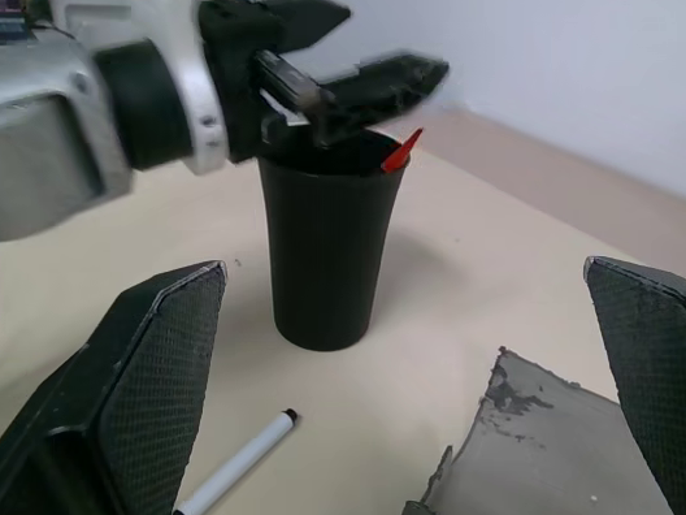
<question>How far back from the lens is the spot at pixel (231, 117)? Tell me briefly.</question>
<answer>The z-distance from the camera to the spot at pixel (231, 117) is 191 mm.</answer>
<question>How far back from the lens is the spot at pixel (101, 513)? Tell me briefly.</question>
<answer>The z-distance from the camera to the spot at pixel (101, 513) is 62 mm.</answer>
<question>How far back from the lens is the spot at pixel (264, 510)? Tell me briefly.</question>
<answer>The z-distance from the camera to the spot at pixel (264, 510) is 218 mm.</answer>
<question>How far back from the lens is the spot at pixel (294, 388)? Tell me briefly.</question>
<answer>The z-distance from the camera to the spot at pixel (294, 388) is 280 mm.</answer>
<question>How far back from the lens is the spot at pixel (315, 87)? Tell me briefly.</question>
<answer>The z-distance from the camera to the spot at pixel (315, 87) is 183 mm.</answer>
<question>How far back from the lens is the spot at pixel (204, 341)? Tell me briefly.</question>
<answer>The z-distance from the camera to the spot at pixel (204, 341) is 91 mm.</answer>
